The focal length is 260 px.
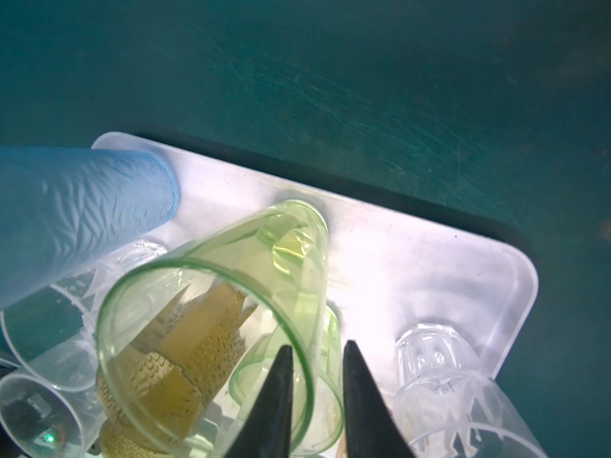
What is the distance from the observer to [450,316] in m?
0.21

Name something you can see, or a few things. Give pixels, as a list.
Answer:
- tall yellow-green glass [222,317]

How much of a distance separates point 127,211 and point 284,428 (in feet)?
0.57

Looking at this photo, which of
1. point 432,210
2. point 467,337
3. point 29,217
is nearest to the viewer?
point 29,217

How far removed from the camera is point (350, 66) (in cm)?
17.9

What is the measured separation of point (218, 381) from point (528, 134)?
235 millimetres

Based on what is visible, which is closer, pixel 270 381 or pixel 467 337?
pixel 270 381

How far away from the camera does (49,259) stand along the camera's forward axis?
0.14 meters

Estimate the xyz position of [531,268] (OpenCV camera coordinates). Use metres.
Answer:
(0.163, 0.026, 0.182)

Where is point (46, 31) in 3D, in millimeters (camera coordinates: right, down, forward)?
(-227, -162, 220)

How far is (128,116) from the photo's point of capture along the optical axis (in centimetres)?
22.7

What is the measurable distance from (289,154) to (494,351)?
22.6 centimetres

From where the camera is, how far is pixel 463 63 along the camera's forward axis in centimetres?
16.4

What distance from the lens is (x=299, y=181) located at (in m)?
0.21

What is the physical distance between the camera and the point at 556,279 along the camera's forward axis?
0.19 meters

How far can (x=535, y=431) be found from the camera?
231 millimetres

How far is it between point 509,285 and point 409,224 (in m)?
0.09
